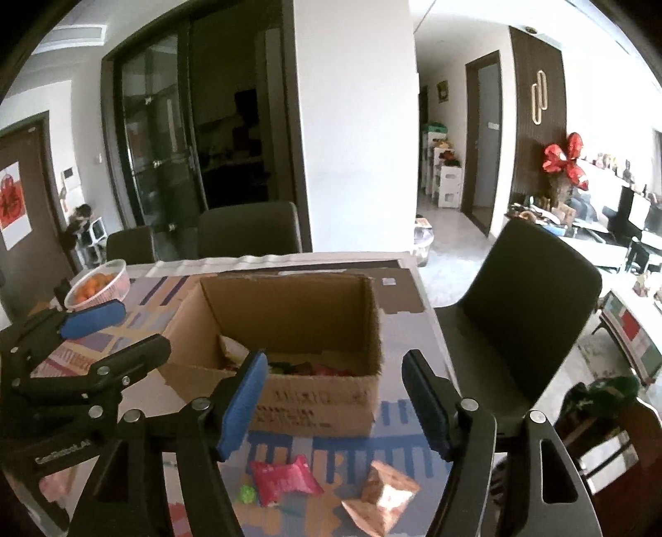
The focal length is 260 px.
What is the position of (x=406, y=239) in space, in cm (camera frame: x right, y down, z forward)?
(42.3, -26.3, 144.9)

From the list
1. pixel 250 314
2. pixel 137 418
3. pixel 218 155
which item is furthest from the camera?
pixel 218 155

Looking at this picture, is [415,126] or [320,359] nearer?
[320,359]

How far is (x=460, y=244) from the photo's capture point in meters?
2.322

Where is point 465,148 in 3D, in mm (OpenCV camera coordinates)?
(1686, -1758, 2656)

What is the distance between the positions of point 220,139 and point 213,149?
7.9cm

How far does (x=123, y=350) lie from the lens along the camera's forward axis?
0.302 ft

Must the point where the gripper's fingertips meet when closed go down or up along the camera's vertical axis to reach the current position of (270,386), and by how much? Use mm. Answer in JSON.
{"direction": "down", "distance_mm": 49}

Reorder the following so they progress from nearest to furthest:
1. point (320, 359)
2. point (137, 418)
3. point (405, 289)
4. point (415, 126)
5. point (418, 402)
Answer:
1. point (137, 418)
2. point (418, 402)
3. point (320, 359)
4. point (405, 289)
5. point (415, 126)

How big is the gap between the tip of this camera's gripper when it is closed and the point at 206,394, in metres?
0.181

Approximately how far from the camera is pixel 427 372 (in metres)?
0.093

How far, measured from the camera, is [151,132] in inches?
47.11

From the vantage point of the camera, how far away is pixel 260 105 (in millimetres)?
1246

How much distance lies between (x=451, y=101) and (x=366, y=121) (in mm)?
2888

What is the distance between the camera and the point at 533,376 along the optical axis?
0.451 metres

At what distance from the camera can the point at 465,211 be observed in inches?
122.46

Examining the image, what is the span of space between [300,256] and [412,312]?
1.133 feet

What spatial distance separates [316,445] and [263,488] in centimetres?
9.0

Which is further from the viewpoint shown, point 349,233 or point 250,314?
point 349,233

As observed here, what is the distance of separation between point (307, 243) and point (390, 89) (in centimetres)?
99.8

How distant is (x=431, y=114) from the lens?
11.688 feet

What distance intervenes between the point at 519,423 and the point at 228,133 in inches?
70.06

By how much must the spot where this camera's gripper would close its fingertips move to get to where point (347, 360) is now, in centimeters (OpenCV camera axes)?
(1.8, 7.6, 23.9)

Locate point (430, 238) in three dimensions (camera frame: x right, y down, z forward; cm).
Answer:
(74.2, -35.9, 187.8)

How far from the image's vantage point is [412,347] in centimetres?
39.6

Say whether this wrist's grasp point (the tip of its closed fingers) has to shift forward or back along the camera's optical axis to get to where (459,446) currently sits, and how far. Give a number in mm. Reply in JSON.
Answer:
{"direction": "back", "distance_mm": 71}

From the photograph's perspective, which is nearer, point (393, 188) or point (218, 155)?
point (393, 188)
